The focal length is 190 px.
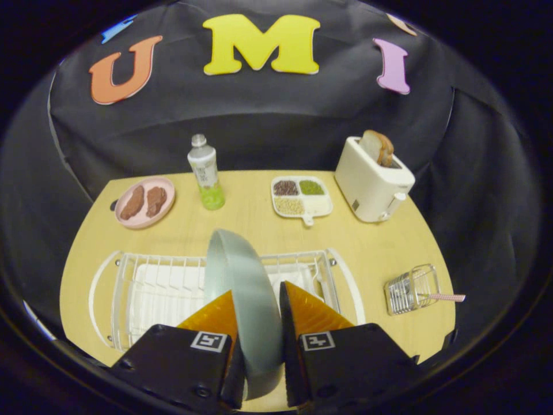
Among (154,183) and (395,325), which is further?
(154,183)

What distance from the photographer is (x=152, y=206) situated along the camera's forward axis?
448mm

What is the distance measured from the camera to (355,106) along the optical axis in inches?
20.19

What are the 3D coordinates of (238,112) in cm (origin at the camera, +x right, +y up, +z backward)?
(-11.4, 34.4, -50.5)

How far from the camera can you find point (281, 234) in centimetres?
44.1

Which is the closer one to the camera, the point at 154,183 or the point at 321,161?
the point at 154,183

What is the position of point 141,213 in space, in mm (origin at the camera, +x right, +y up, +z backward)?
(-391, -17, -438)

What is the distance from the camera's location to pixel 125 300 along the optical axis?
24.9cm

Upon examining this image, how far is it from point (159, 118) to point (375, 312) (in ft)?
2.82

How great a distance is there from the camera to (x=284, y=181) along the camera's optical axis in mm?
573

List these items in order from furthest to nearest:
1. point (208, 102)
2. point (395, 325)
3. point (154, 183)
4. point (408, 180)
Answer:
point (154, 183) → point (208, 102) → point (408, 180) → point (395, 325)

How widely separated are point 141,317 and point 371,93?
96.9 cm

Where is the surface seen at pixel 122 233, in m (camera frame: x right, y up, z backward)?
(-0.435, -0.082, -0.384)

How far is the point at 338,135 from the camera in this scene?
1.984 feet

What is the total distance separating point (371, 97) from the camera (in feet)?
1.56

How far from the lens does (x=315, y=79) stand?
43.5 cm

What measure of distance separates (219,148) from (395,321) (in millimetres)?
779

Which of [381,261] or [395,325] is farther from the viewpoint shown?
[381,261]

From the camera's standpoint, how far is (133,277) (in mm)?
292

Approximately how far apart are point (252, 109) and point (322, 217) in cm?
43.0

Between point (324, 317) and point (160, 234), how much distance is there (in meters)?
0.45

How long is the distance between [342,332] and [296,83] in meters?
0.64

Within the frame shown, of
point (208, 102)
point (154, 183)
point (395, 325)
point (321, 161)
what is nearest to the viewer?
point (395, 325)
